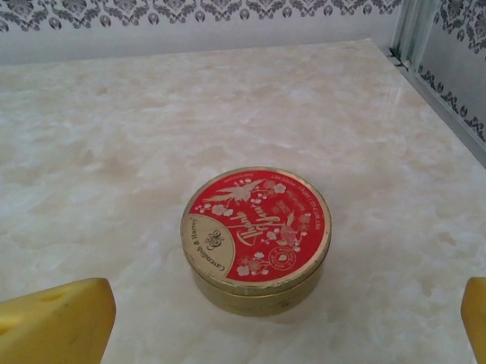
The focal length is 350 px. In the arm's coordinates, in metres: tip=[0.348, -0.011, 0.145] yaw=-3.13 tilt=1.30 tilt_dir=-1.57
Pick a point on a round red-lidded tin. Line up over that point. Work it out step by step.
Round red-lidded tin: at (257, 238)
Going straight down, the gripper lands: below the picture
Gap right in the picture: about -0.016 m
Gap up in the picture: about 0.087 m
Picture right, in the arm's axes = (cos(yaw), sin(yaw)) = (cos(-3.13), sin(-3.13)) = (-1.000, -0.012)
Picture up, in the arm's axes = (-sin(yaw), cos(yaw)) = (0.012, -1.000)
Move = gap right * picture right + gap up * picture up = -0.016 * (-1.000, -0.012) + 0.087 * (0.012, -1.000) = (0.017, -0.087) m
New position = tip + move = (0.348, -0.011) + (0.017, -0.087) = (0.365, -0.098) m
Length of the move = sqrt(0.017^2 + (-0.087)^2) = 0.089 m
Lined up before the move (within 0.02 m)? 0.089 >= 0.02, so no
